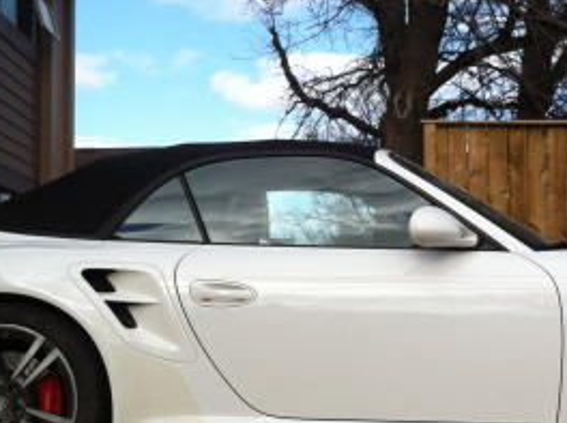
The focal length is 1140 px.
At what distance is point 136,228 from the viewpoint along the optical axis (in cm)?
434

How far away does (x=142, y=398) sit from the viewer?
404 cm

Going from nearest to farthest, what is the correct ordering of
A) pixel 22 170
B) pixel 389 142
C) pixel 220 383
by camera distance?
pixel 220 383
pixel 389 142
pixel 22 170

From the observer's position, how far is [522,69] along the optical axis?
42.1ft

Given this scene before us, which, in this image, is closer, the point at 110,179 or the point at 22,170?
the point at 110,179

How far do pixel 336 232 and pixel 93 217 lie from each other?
3.05 feet

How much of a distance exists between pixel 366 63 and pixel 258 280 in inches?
403

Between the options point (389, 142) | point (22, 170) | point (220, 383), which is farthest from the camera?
point (22, 170)

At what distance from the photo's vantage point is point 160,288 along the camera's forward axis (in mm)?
4123

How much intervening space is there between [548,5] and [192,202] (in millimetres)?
8283

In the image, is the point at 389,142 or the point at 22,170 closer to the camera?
the point at 389,142

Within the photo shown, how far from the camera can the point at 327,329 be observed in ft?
13.2

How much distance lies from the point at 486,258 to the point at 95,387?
4.80ft

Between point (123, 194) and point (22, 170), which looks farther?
point (22, 170)

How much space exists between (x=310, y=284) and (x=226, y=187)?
566 mm

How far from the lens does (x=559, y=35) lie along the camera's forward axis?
39.5 ft

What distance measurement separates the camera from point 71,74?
20.8 meters

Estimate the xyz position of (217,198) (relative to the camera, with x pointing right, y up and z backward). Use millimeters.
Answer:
(-248, 50, -4378)

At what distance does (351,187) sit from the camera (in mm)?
4359

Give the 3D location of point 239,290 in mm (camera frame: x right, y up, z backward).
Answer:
(-155, -283, -4086)

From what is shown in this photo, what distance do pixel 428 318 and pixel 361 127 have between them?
10530 mm

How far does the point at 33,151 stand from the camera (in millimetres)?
18613

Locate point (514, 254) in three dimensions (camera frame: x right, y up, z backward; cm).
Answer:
(84, -16, -412)
